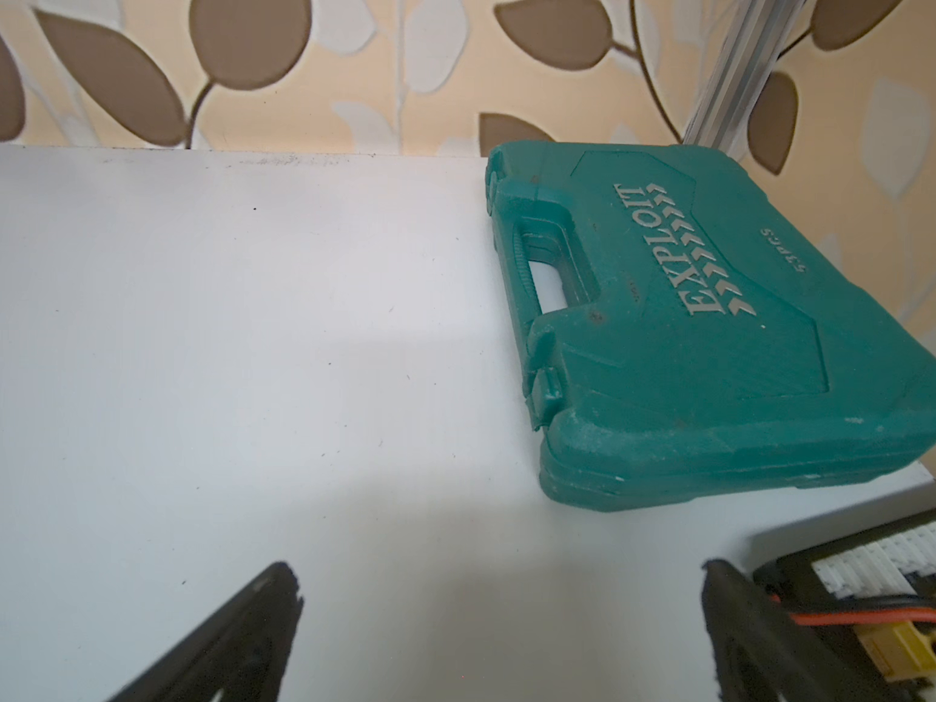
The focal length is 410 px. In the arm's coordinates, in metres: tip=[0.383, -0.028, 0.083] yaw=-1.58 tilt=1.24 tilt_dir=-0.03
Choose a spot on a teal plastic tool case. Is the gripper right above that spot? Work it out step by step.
Teal plastic tool case: at (689, 329)
Going straight down, the gripper lands at: (476, 658)
Gap right in the image ~ 0.091 m
Gap up in the image ~ 0.111 m
Image right, in the arm's axes = (cos(yaw), sin(yaw)) = (cos(-1.58), sin(-1.58)) = (-0.009, -1.000)
Image up, in the arm's axes = (-sin(yaw), cos(yaw)) = (1.000, -0.009)
Move = gap right * image right + gap up * image up = 0.091 * (-0.009, -1.000) + 0.111 * (1.000, -0.009) = (0.110, -0.092) m
New position = tip + move = (0.383, -0.028) + (0.110, -0.092) = (0.493, -0.120) m
Distance to move = sqrt(0.110**2 + (-0.092)**2) = 0.143 m
Lined up (within 0.02 m)? 0.143 >= 0.02, so no
